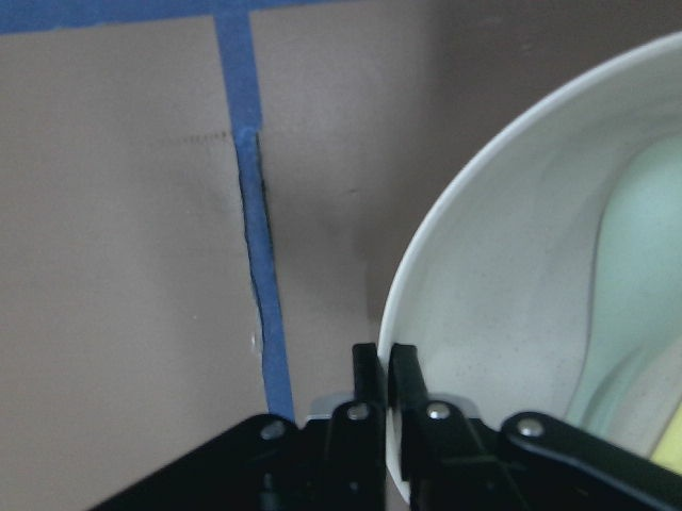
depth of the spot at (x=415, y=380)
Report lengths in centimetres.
12.8 centimetres.
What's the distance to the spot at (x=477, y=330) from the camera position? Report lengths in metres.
0.175 metres.
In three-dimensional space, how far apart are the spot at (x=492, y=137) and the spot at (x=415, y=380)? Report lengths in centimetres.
7.3 centimetres.
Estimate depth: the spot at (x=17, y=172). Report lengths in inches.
6.2 inches.
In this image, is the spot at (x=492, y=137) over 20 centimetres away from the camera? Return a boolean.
False
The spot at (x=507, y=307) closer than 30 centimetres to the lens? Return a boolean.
True
